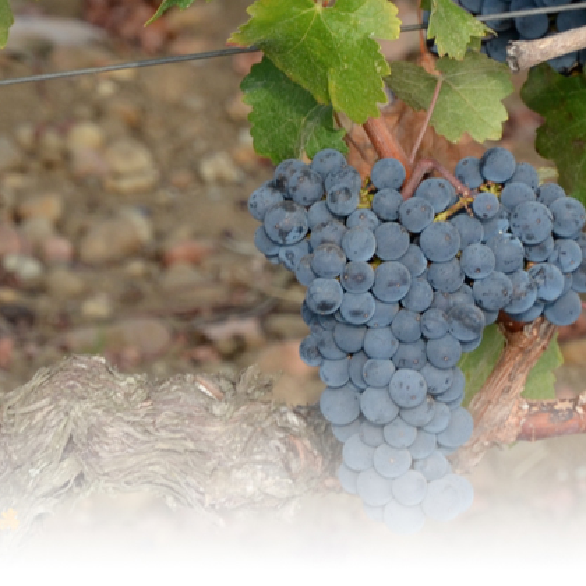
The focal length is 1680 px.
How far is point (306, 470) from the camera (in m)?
0.799
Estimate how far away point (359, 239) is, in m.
0.681
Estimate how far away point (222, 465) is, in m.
0.798
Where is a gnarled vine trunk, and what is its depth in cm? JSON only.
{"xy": [78, 445], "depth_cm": 79.9}
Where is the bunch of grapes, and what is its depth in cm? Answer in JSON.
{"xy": [416, 303], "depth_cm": 69.5}
